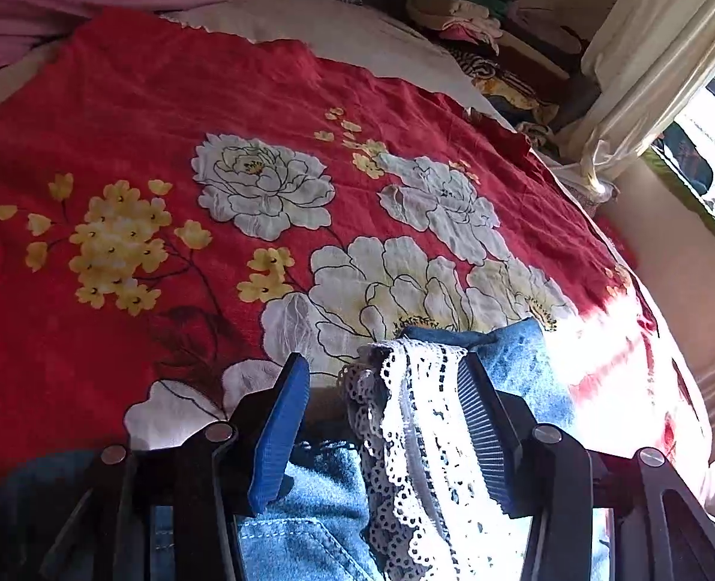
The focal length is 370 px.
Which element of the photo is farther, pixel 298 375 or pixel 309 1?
pixel 309 1

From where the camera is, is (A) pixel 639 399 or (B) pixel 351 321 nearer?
(B) pixel 351 321

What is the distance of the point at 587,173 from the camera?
1.290 meters

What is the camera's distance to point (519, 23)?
4.469 feet

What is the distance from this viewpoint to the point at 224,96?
1.070 feet

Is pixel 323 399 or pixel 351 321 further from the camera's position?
pixel 351 321

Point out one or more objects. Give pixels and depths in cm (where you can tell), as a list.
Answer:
- lace strip [430, 461]
- denim [310, 563]: 11.0 cm

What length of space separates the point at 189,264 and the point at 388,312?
0.124 m

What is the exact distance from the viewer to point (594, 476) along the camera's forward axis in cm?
6.2

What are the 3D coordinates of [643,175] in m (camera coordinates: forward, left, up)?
(1.369, -1.421, 0.563)

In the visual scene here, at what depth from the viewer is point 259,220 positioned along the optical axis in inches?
9.09

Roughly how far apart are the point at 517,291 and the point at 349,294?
0.565 ft

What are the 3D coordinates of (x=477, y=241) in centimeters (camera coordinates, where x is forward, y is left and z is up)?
(32.8, -11.1, 4.5)

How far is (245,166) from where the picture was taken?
0.814 ft

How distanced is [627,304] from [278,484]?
0.478m

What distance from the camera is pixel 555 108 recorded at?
5.158ft

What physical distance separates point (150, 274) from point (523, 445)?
188mm

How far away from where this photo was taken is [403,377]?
14.3cm
